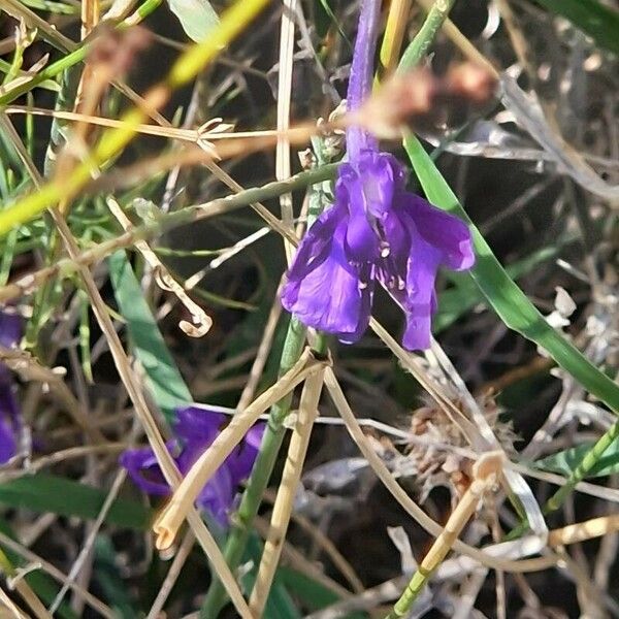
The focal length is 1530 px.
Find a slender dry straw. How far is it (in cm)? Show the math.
Position in the image: (287, 492)
Edges: (256, 616), (318, 372)
Size in the image = sqrt((318 - 256)^2 + (616 - 372)^2) = 252 px
True size: about 4.0 cm
Depth = focal length * true size / size in the image = 1530 * 4.0 / 252 = 24.3 cm
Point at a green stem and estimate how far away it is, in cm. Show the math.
Position in the image: (274, 422)
Edges: (213, 616), (320, 141)
Size in the image = sqrt((320 - 213)^2 + (616 - 141)^2) = 487 px
True size: about 7.5 cm
Depth = focal length * true size / size in the image = 1530 * 7.5 / 487 = 23.6 cm
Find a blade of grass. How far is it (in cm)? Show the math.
Position in the image: (508, 288)
Edges: (404, 139), (615, 412)
Size in the image = sqrt((615 - 404)^2 + (412 - 139)^2) = 345 px
True size: about 5.1 cm
Depth = focal length * true size / size in the image = 1530 * 5.1 / 345 = 22.6 cm
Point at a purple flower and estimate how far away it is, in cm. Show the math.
Position in the image: (189, 452)
Edges: (120, 461), (255, 458)
Size in the image = sqrt((255 - 120)^2 + (461 - 458)^2) = 135 px
True size: about 2.4 cm
Depth = focal length * true size / size in the image = 1530 * 2.4 / 135 = 27.2 cm
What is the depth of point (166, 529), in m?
0.188
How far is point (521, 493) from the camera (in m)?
0.252
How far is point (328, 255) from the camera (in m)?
0.204
